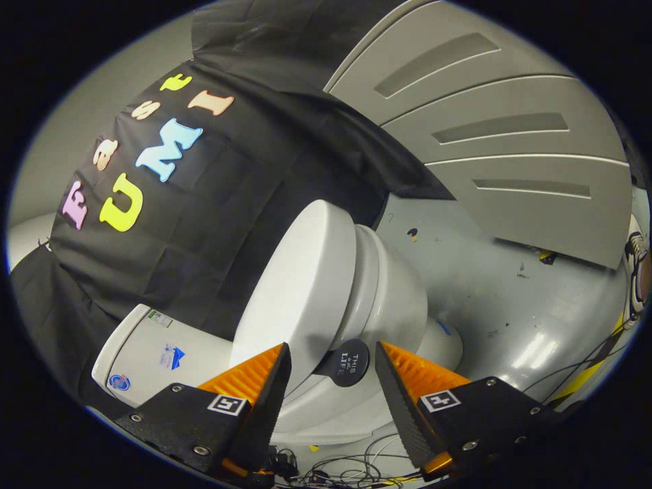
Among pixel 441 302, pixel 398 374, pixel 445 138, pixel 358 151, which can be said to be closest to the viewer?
pixel 398 374

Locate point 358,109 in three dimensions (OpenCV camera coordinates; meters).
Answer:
(0.049, -0.248, 0.292)

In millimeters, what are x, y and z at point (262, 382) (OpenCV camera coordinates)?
(-32, 77, 85)

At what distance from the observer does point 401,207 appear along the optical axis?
36.44 inches

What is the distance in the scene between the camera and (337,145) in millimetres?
992

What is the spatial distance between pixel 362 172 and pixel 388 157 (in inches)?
8.57

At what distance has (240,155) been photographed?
943mm

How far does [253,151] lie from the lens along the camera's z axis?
0.96 m

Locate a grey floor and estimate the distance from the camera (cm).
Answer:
(505, 305), 35.2 cm

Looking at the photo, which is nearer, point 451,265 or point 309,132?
point 451,265

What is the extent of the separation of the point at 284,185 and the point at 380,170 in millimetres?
444

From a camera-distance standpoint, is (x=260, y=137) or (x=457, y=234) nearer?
(x=457, y=234)

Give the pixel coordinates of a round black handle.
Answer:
(348, 363)

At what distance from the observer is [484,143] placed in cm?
19.6

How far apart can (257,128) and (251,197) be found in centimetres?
42.6

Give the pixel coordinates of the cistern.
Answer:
(159, 356)

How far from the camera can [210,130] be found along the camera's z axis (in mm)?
900

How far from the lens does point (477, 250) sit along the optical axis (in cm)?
49.5

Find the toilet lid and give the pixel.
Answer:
[295, 285]

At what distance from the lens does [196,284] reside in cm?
92.7

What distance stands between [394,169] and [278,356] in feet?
3.03
